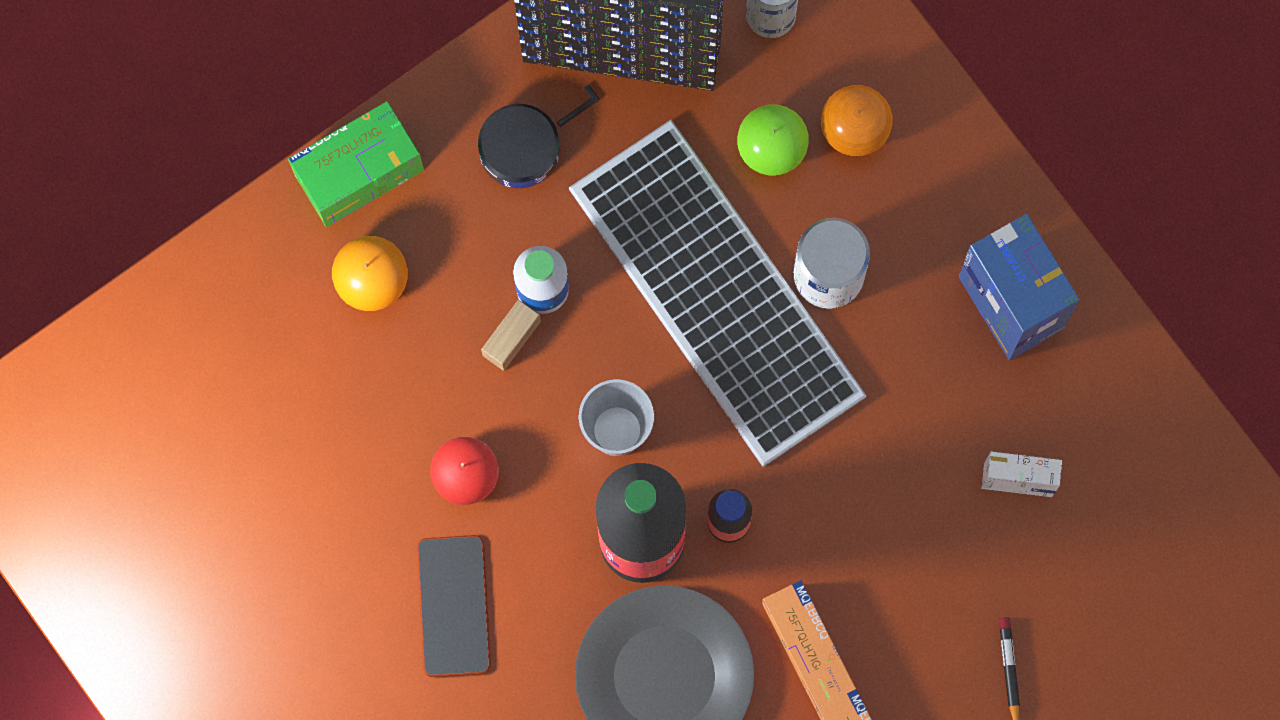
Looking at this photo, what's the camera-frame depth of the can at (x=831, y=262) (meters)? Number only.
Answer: 3.81
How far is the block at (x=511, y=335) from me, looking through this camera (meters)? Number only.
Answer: 3.87
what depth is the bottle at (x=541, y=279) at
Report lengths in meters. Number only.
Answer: 3.81
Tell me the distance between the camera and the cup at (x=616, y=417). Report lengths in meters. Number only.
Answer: 3.89
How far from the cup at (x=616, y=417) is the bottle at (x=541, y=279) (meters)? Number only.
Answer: 0.18
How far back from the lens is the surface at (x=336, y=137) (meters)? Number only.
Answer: 3.87
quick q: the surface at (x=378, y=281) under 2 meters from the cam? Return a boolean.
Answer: false
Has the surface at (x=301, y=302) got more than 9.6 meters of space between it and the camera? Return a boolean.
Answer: false
